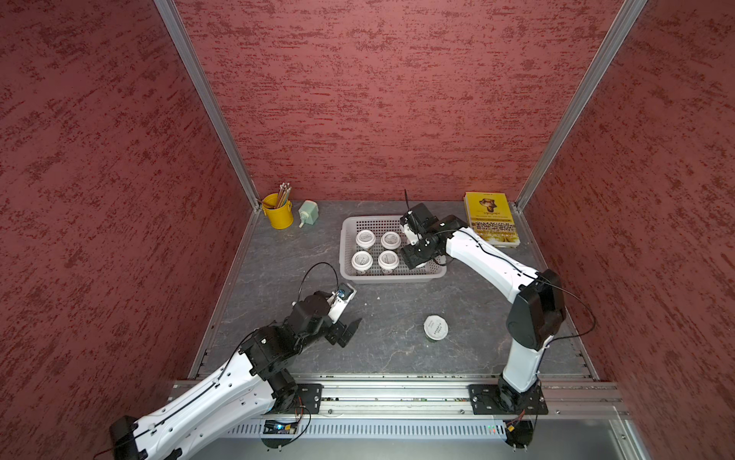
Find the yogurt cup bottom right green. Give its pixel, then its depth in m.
(435, 327), 0.823 m
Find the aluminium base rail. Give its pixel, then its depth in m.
(398, 396), 0.768 m
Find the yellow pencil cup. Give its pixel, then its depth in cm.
(281, 217), 110.5 cm
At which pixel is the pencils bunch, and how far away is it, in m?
(284, 191), 1.042 m
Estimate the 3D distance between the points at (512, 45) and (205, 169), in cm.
100.6
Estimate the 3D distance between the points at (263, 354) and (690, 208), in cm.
93.0
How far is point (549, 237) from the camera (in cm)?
107.7
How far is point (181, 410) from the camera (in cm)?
44.6
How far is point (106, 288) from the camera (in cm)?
57.7
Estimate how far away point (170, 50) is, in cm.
75.6
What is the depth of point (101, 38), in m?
0.562
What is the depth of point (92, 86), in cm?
54.7
